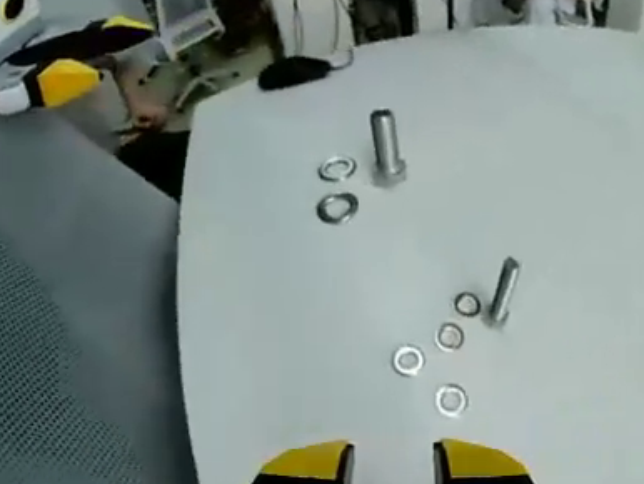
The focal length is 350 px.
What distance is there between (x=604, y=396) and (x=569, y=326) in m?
0.052

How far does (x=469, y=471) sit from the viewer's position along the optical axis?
7.2 centimetres

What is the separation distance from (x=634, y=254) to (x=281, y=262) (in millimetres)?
280

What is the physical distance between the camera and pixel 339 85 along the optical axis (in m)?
0.449

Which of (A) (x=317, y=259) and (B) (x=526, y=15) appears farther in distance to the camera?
(B) (x=526, y=15)

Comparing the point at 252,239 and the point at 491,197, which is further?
the point at 252,239

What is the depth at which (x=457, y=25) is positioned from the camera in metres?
1.762

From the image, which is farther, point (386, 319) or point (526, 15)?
point (526, 15)

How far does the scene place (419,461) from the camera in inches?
6.19

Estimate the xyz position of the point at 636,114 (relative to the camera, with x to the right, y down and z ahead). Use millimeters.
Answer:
(392, -189, 301)

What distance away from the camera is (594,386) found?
14.9 cm

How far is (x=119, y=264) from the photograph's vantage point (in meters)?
0.280

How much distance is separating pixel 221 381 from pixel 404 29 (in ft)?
2.924

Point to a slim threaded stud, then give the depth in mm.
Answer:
[504, 291], 168 mm

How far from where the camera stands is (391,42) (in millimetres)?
537

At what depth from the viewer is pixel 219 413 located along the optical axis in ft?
0.675

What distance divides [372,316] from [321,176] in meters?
0.155

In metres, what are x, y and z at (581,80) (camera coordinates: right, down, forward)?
(0.352, -0.250, 0.367)
